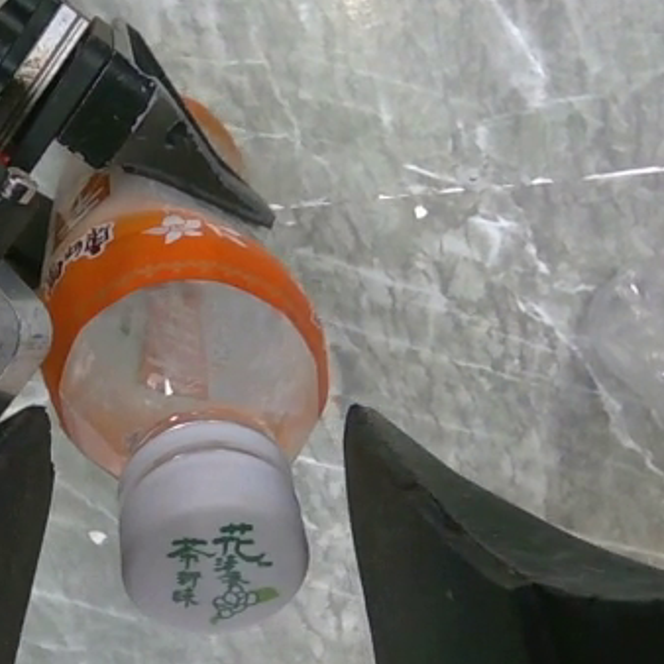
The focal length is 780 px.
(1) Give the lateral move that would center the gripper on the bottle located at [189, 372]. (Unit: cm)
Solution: 0.1 to the left
